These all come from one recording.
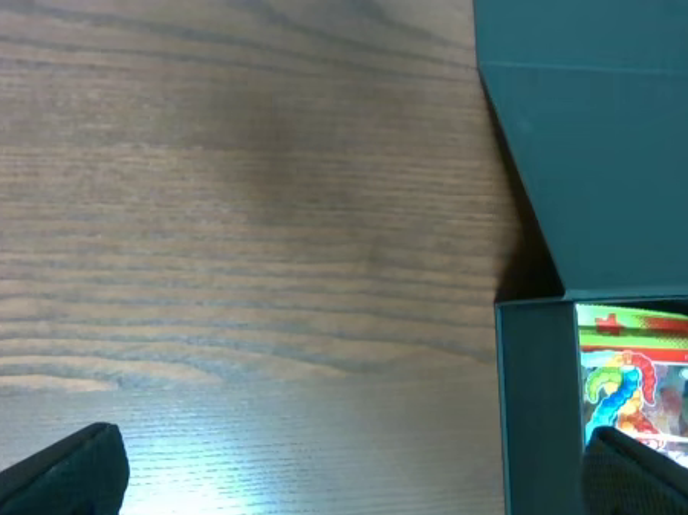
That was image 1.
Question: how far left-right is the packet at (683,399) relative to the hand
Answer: 20.5 centimeters to the right

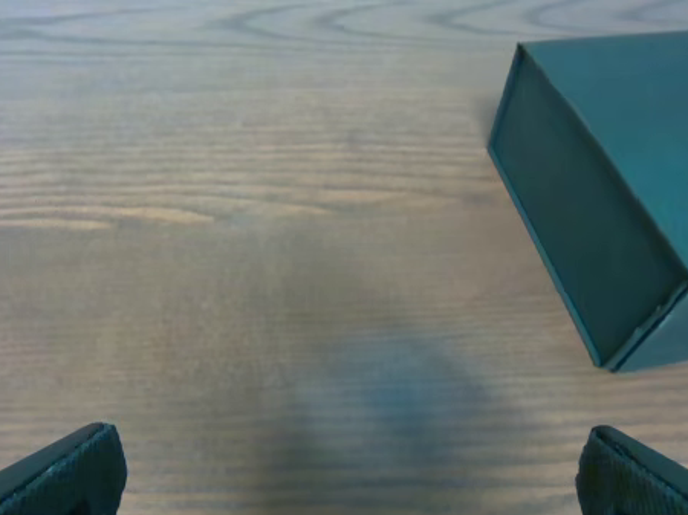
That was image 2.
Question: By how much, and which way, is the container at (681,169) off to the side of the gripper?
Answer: 15.0 centimeters to the right

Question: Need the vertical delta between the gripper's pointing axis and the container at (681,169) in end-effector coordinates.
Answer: 1.8 centimeters up

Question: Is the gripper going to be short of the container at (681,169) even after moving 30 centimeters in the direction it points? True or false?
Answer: false

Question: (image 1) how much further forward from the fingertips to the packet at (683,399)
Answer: approximately 16.6 centimeters

